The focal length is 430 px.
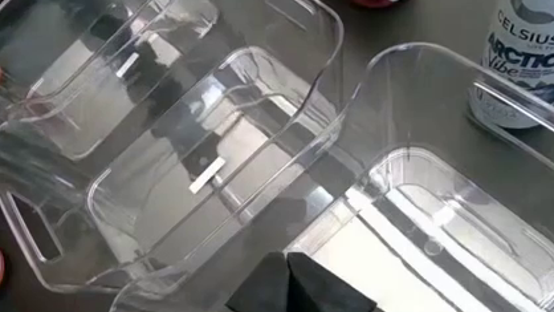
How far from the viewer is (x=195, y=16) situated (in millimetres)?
469

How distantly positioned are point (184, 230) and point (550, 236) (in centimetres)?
26.7

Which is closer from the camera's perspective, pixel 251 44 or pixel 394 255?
pixel 394 255

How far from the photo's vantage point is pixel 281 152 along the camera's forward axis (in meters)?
0.363

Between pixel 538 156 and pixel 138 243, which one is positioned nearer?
pixel 538 156

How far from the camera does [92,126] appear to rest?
435 mm

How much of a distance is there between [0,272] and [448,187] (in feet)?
1.315

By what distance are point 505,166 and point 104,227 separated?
1.099ft

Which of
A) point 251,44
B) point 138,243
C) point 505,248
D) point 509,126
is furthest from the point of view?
point 251,44

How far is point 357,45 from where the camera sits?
39.3cm

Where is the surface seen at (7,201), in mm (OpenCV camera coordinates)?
(-197, 33, 289)

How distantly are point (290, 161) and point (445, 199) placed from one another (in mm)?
123

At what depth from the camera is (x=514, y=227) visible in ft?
0.949

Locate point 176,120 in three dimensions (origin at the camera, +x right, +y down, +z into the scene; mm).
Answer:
(-99, -35, 409)

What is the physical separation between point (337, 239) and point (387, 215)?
4.1cm

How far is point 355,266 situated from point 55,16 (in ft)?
1.628

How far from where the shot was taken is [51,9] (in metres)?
0.550

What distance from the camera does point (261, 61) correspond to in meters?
0.414

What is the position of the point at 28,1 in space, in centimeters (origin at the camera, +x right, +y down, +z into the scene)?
(-34.7, -21.4, 57.4)

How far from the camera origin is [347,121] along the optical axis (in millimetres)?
358

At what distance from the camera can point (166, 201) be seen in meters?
0.370

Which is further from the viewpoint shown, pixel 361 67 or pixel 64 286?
pixel 361 67

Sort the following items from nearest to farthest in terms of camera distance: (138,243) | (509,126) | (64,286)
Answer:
(64,286)
(509,126)
(138,243)
